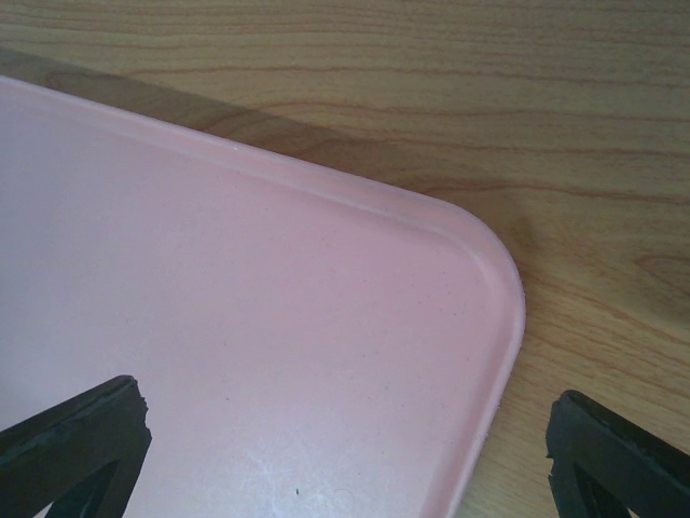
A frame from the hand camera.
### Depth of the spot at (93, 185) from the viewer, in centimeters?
19.0 centimeters

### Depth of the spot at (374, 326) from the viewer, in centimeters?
14.7 centimeters

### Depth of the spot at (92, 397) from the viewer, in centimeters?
7.7 centimeters

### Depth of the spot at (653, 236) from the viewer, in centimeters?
12.0 centimeters

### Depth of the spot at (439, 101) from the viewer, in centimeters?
14.0 centimeters

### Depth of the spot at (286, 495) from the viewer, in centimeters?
15.9 centimeters

